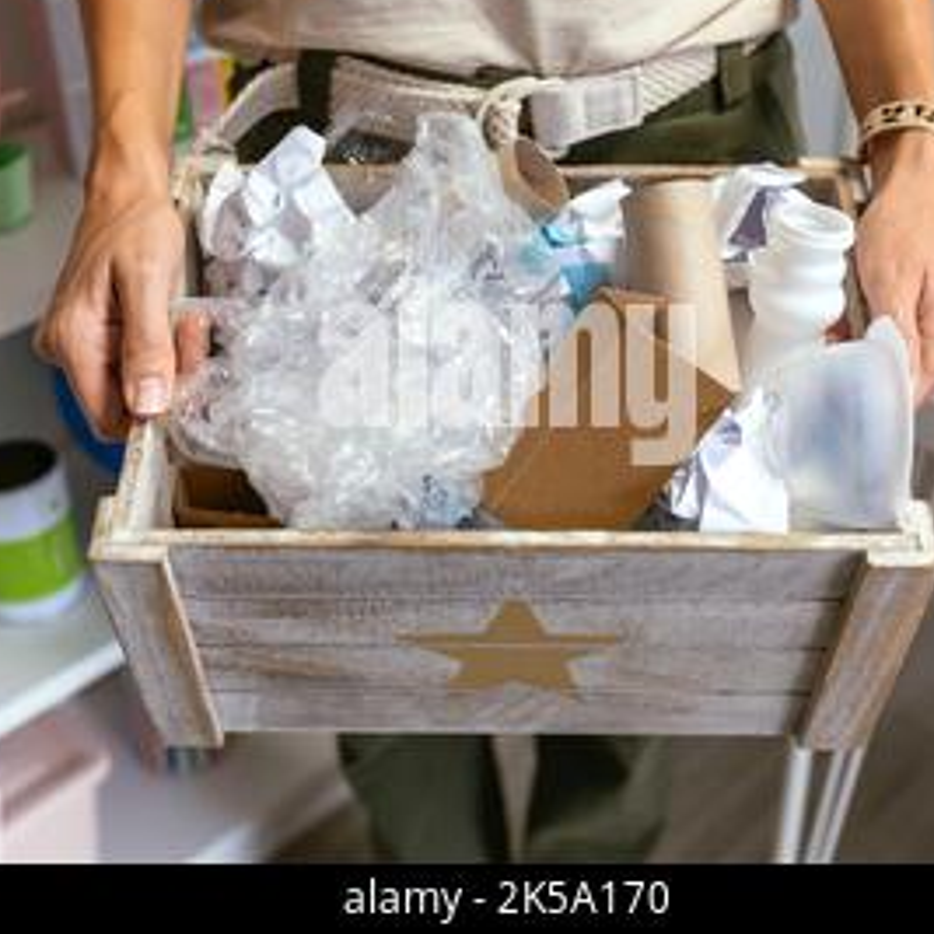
<question>Determine the physical width of the crumpled plastic wrap seen at (376,337). No need to be exact. Answer in a sentence.</question>
<answer>The estimated width of the crumpled plastic wrap seen at (376,337) is 21 centimetres.</answer>
<question>How far away from the viewer does the crumpled plastic wrap seen at (376,337) sit? No need to be exact. Answer in a sentence.</question>
<answer>In camera coordinates, the crumpled plastic wrap seen at (376,337) has a depth of 105 centimetres.</answer>
